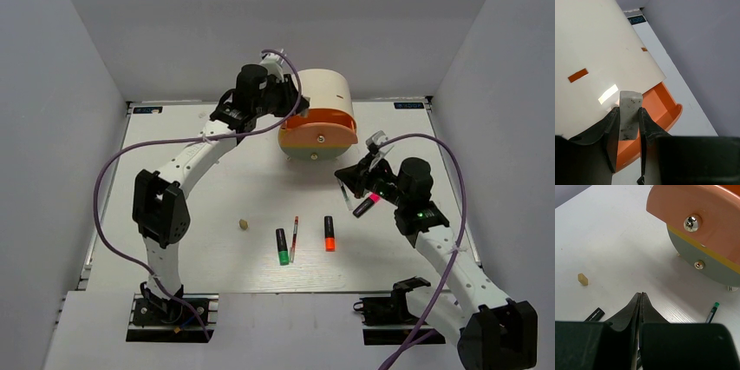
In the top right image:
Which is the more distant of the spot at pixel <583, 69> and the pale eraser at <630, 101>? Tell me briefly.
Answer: the spot at pixel <583, 69>
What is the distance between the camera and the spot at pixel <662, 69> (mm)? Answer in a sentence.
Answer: Its depth is about 612 millimeters.
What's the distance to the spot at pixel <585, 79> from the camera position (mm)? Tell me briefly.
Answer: Looks like 165 millimeters.
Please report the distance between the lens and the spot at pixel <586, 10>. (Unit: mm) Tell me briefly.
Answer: Roughly 183 millimeters from the viewpoint.
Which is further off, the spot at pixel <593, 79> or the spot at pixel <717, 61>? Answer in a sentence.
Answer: The spot at pixel <717, 61> lies farther out.
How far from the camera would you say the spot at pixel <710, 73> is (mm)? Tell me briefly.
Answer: 640 millimeters from the camera.
